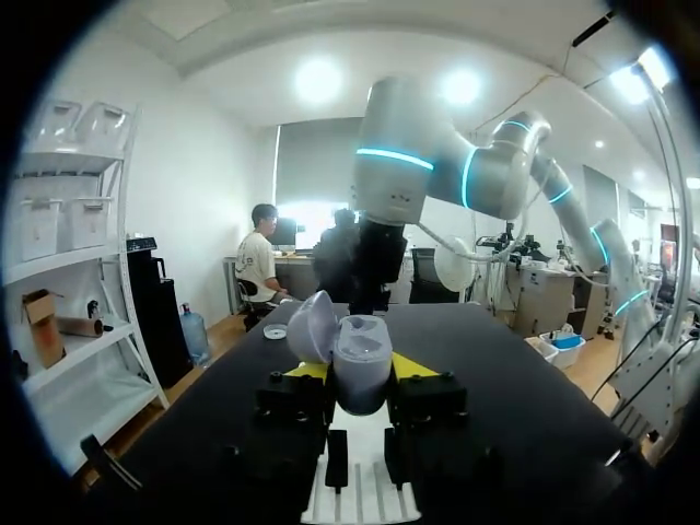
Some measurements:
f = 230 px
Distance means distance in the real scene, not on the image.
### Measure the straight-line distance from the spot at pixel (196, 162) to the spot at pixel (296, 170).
About 53.7 inches.

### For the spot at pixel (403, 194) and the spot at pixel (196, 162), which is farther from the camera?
The spot at pixel (196, 162) is the more distant one.

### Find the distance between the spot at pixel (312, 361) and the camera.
The camera is 3.7 inches from the spot at pixel (312, 361).

